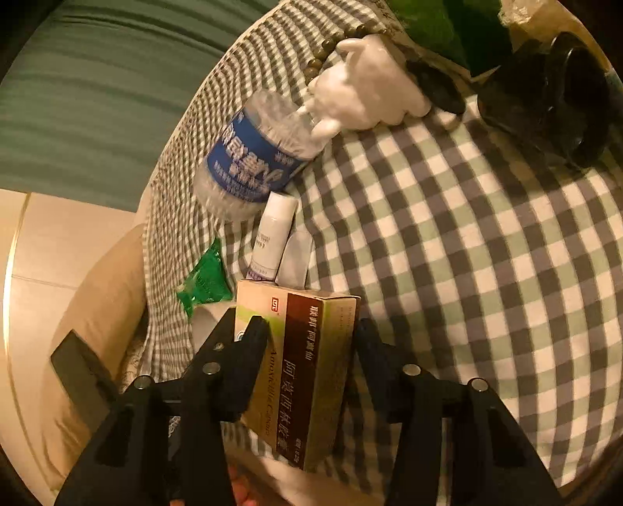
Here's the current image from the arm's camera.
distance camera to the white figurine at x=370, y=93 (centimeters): 9.4
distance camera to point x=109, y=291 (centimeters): 38.4
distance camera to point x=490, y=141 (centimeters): 7.8
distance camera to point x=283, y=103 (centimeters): 13.1
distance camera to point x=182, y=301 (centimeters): 22.6
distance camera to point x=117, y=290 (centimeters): 40.0
